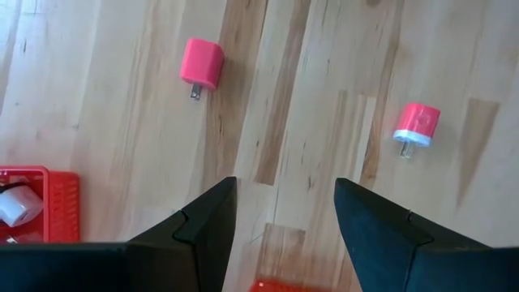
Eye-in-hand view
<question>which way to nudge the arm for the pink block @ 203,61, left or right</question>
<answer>Left.</answer>
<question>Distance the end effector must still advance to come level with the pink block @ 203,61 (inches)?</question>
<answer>6.4 in.</answer>
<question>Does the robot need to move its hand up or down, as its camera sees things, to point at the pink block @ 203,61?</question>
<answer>Up.</answer>
